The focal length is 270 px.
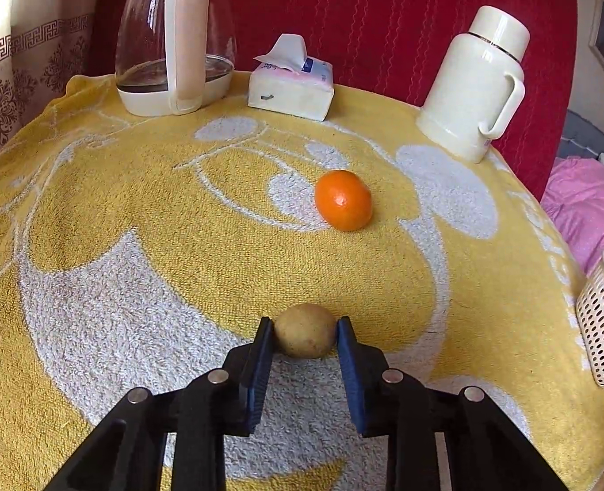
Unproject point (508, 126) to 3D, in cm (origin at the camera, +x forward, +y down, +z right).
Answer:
(68.6, -43.0, 72.5)

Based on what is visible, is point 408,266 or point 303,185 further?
point 303,185

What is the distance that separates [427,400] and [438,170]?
27.4 cm

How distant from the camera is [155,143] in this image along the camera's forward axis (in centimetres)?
20.4

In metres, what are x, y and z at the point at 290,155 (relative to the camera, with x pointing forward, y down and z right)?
(0.217, -0.075, -0.010)

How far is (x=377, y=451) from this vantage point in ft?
0.315

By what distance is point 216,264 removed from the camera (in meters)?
0.145

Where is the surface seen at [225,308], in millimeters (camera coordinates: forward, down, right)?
(130, 31, -38)

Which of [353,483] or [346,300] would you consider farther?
[346,300]

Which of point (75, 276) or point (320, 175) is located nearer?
point (75, 276)

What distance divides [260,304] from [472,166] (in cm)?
34.6

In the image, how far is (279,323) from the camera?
11.4 cm

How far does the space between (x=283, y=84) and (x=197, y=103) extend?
0.094 metres

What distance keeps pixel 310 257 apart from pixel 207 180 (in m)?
0.093

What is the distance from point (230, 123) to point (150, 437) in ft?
0.867

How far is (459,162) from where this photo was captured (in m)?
0.312

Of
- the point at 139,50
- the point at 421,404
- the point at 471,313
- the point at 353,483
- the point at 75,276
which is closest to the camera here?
the point at 421,404

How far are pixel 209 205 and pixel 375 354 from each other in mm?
136

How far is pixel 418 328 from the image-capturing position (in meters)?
0.144

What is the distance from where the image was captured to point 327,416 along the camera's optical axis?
0.345ft

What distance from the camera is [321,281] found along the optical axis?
15.3 centimetres

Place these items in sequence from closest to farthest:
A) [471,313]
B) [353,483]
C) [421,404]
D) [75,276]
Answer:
[421,404]
[353,483]
[75,276]
[471,313]

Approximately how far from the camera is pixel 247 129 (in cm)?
24.3
